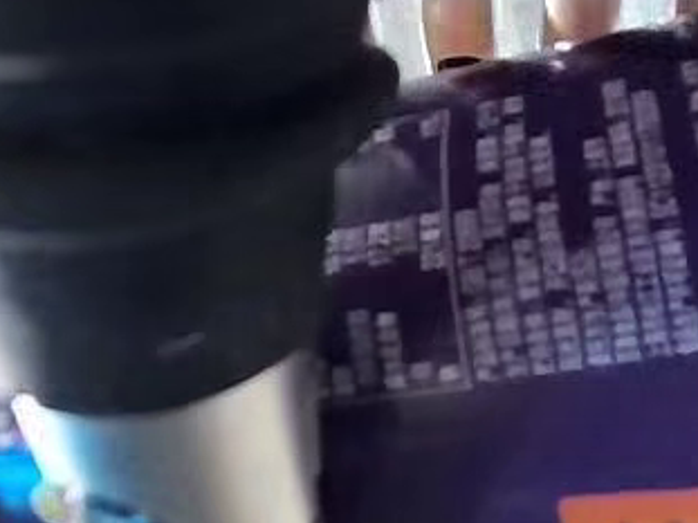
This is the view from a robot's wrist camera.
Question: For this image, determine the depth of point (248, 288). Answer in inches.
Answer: Along the camera's viewing axis, point (248, 288) is 2.5 in out.

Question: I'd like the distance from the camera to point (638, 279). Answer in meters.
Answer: Along the camera's viewing axis, point (638, 279) is 0.077 m out.

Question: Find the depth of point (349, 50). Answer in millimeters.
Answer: Point (349, 50) has a depth from the camera of 59 mm.

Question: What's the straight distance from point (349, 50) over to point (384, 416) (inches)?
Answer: Point (349, 50) and point (384, 416) sit about 1.9 in from each other.

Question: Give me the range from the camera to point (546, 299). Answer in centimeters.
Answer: The camera is separated from point (546, 299) by 8.1 cm.

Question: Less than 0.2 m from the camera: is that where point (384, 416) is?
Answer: Yes.

